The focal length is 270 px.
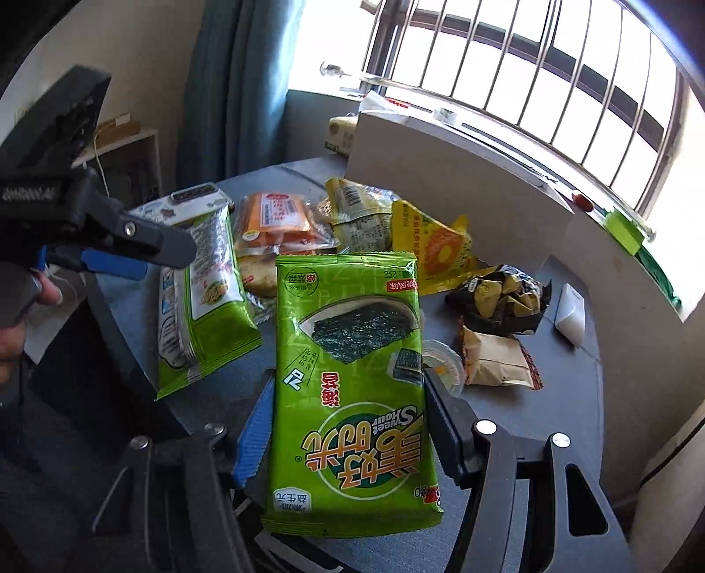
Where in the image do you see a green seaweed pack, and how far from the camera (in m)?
[353, 379], 0.102 m

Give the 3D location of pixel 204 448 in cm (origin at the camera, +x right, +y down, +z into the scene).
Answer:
(-4.0, 4.1, 6.2)

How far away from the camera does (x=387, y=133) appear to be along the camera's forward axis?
28.1 centimetres

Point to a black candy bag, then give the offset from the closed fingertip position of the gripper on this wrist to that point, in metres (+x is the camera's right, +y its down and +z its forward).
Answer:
(502, 295), offset (0.133, -0.044, 0.076)

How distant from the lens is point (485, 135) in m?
0.783

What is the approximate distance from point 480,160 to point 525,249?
0.125 meters

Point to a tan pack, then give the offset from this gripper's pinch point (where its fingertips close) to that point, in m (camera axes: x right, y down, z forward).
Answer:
(494, 362), offset (0.109, 0.006, 0.049)

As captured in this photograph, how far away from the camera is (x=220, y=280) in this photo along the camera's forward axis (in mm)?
145

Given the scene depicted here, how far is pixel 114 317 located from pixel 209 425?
163 millimetres

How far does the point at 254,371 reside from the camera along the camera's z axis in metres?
0.158

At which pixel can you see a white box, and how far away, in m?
(450, 176), 0.280 m

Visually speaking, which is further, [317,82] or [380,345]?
[317,82]

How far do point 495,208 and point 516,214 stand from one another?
2.8 centimetres

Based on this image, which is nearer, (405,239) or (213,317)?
(213,317)

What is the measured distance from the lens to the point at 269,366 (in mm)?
163

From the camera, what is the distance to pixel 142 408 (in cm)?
12.7

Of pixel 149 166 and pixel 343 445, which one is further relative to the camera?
pixel 149 166

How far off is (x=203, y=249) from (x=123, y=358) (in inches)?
3.91

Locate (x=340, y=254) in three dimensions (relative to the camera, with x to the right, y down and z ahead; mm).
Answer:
(-3, -23, 121)

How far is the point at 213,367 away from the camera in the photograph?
12.7 centimetres

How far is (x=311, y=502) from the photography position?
0.081 metres
